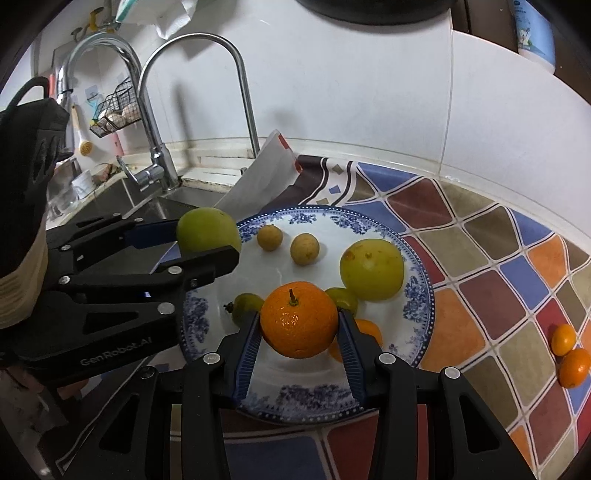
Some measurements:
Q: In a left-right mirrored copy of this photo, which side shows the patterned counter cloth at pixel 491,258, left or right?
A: left
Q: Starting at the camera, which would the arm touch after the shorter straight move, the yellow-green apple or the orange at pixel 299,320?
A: the orange
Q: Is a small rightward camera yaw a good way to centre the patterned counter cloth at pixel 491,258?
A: yes
